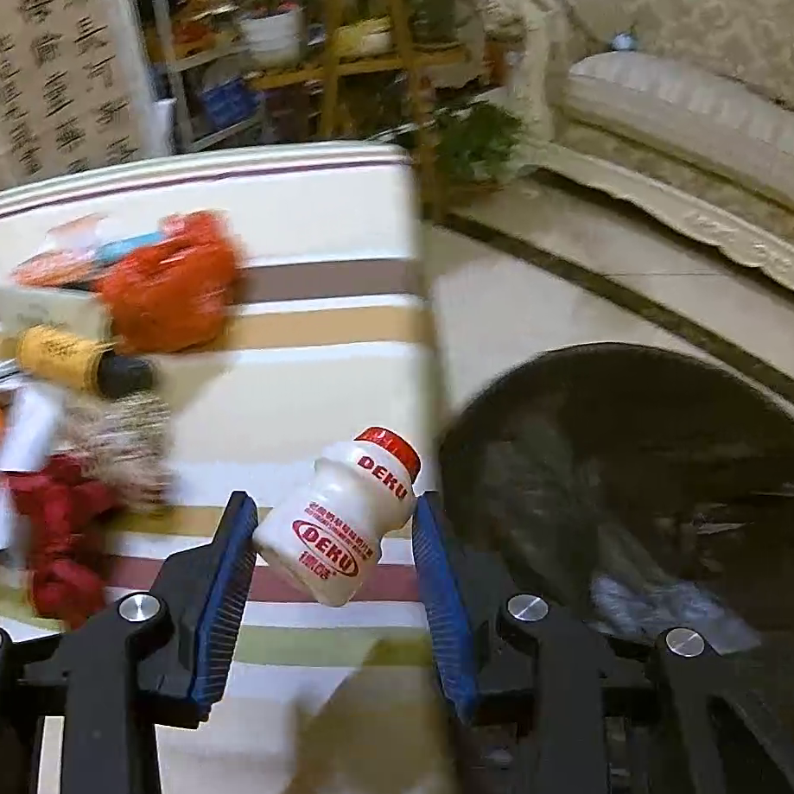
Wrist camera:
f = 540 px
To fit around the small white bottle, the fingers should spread 20 millimeters.
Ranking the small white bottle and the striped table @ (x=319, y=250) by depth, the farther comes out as the striped table.
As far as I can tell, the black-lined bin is 316 millimeters from the camera.
